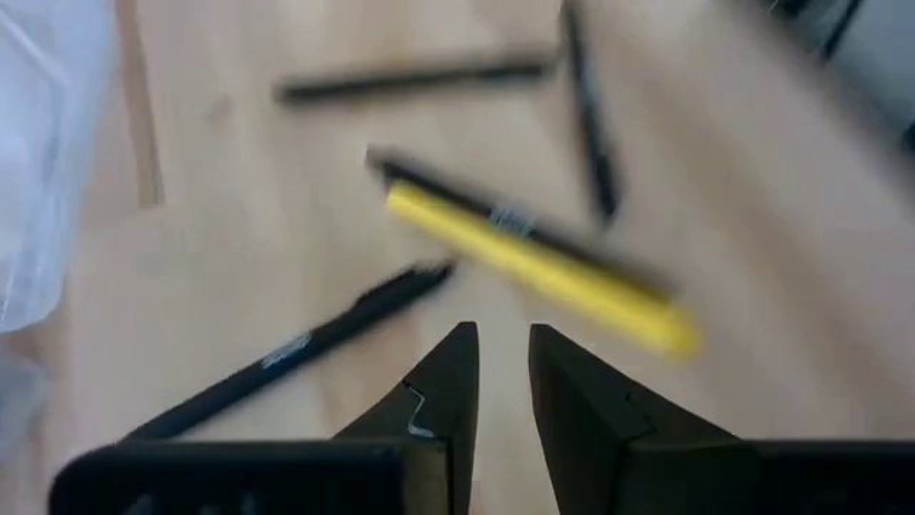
Q1. Please estimate how far the dark pen at (389, 298) lies ahead of the gripper tips along its pointing axis.
A1. 73 mm

Q2. If the hand keeps moving straight where it points, how far until the fingertips are level with the yellow marker at (631, 309)?
A2. 64 mm

Q3. In the left-right direction, how far is the yellow marker at (631, 309) from the fingers?
A3. 54 mm to the right

Q4. Does reaching the dark pen at (389, 298) mean moving the hand left or right?
A4. Left

